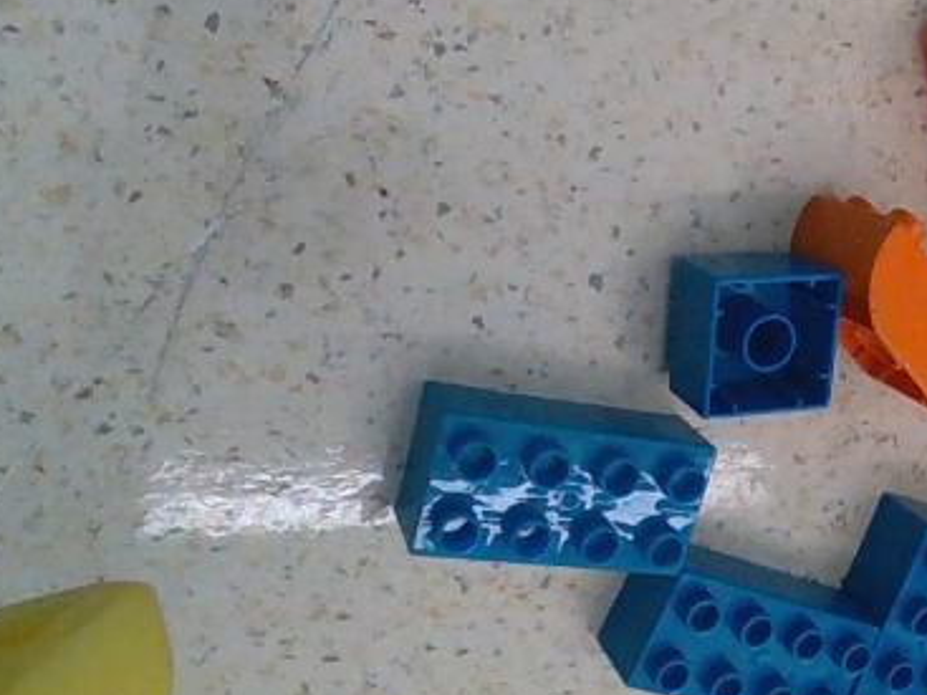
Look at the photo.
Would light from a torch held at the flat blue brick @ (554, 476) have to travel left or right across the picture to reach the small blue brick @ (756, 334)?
right

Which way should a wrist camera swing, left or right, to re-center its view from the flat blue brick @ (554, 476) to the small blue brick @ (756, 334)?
right

